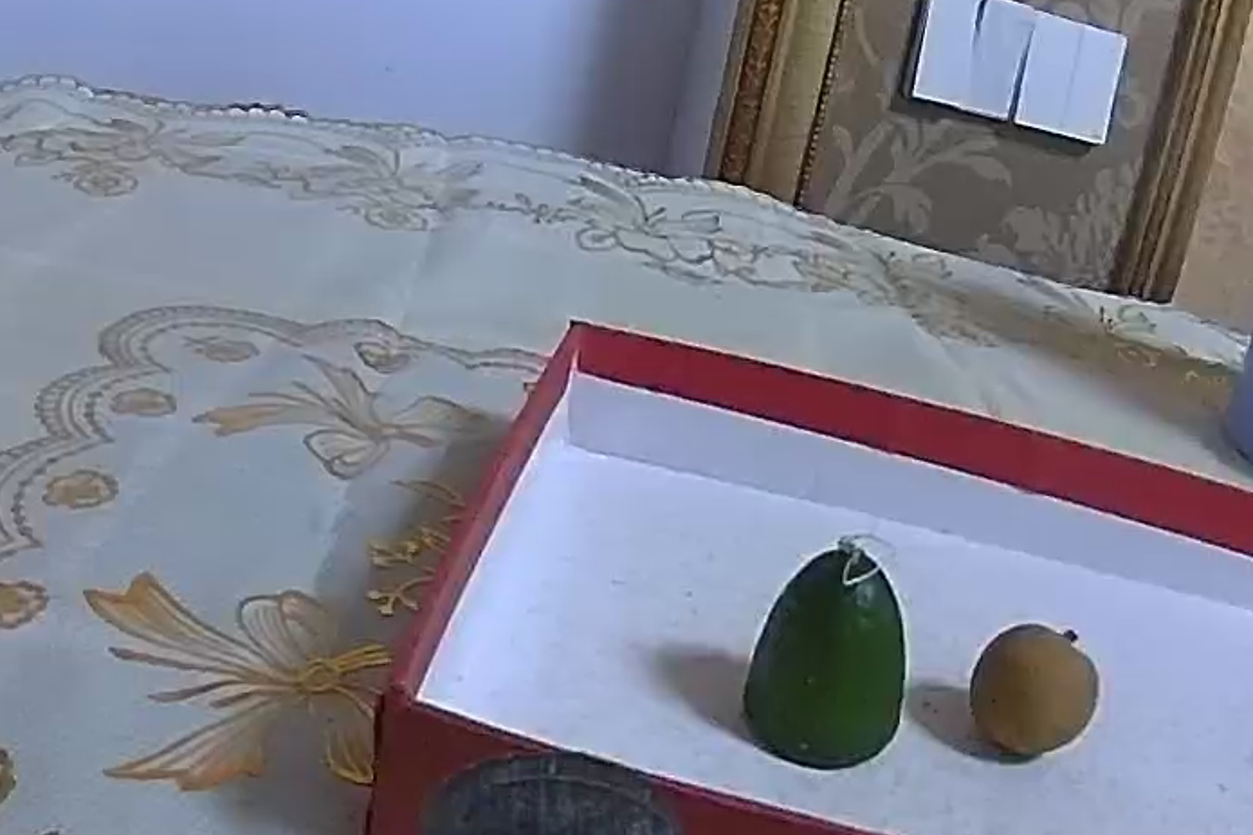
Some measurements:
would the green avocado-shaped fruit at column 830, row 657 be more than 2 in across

no

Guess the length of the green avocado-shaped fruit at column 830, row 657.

1.7 in

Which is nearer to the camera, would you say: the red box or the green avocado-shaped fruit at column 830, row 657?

the green avocado-shaped fruit

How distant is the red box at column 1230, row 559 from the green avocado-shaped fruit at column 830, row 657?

6.8 in

